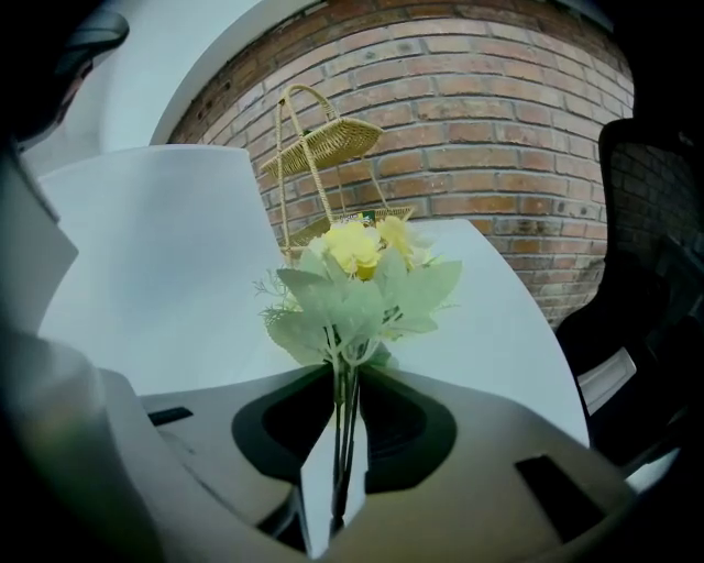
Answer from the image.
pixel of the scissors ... not in frame
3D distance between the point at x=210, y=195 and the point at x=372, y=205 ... 0.369 m
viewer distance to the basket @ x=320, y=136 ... 0.174 m
